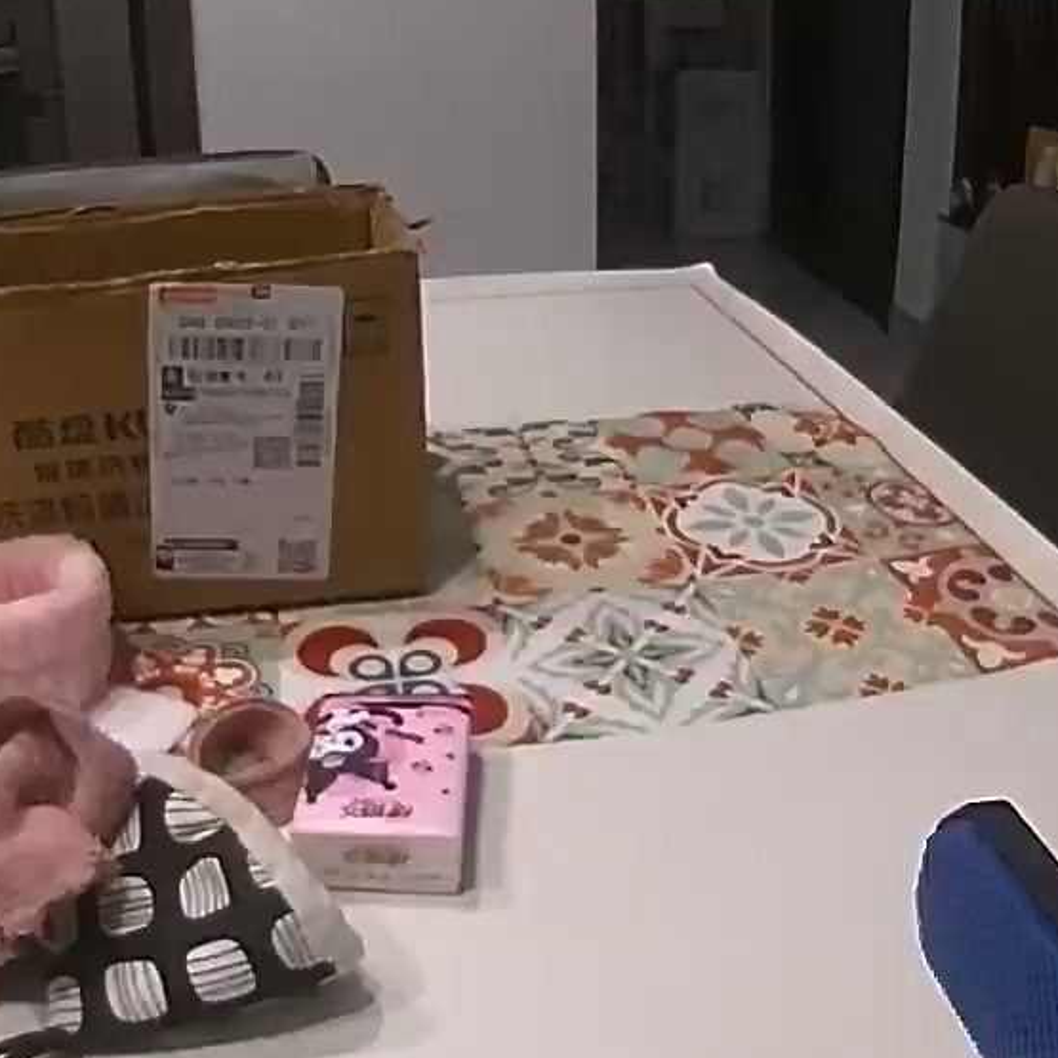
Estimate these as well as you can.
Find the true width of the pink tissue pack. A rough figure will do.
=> 0.05 metres
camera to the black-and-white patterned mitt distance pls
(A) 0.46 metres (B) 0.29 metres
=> B
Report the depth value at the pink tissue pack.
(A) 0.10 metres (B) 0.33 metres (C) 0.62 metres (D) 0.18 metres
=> B
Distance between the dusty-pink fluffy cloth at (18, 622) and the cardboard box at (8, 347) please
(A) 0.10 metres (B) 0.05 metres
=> A
